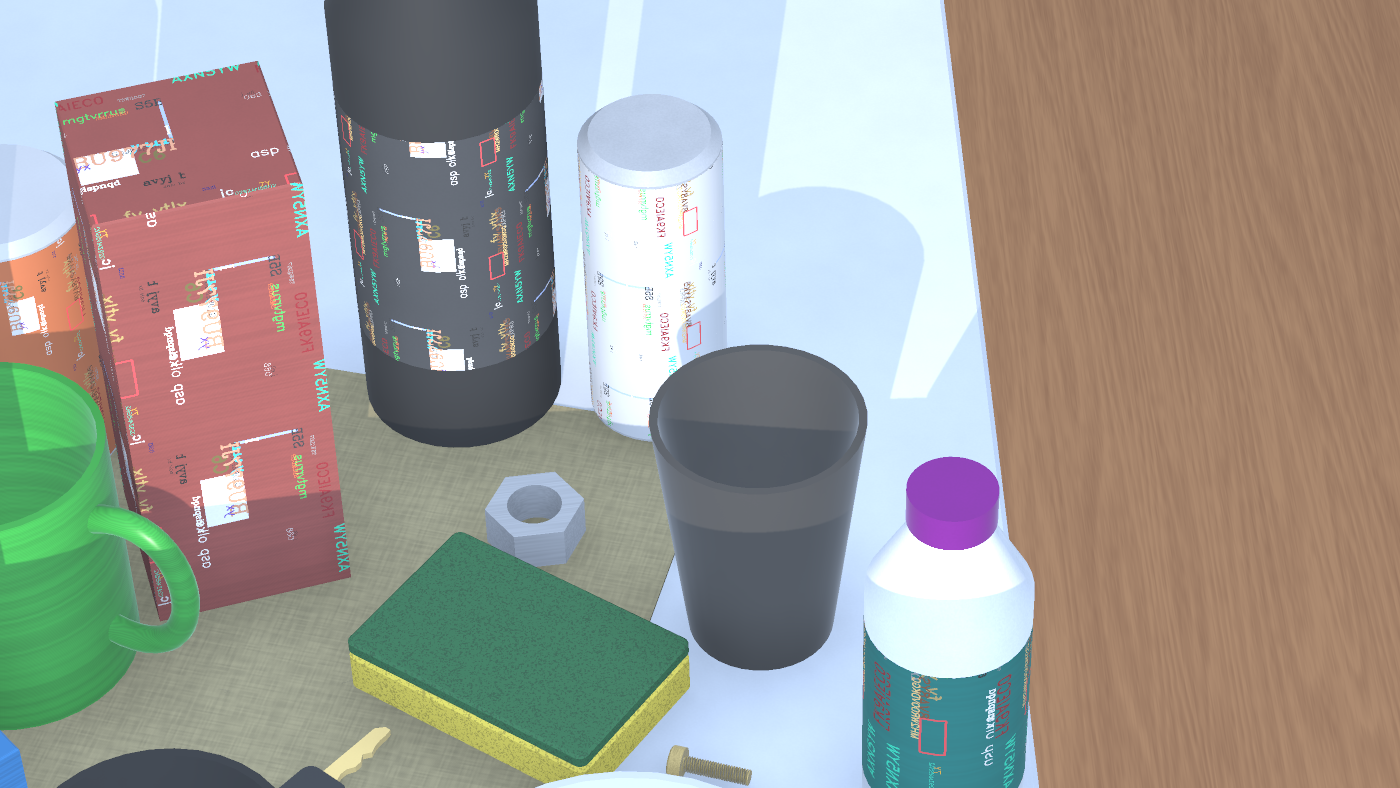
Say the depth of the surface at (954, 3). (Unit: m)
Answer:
2.94
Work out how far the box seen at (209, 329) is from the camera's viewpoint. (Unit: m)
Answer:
1.26
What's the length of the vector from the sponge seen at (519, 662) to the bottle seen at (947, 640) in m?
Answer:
0.18
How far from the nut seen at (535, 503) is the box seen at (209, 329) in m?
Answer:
0.17
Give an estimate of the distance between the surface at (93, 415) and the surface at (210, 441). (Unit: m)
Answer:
0.04
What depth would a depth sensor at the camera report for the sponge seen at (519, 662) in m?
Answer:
1.29
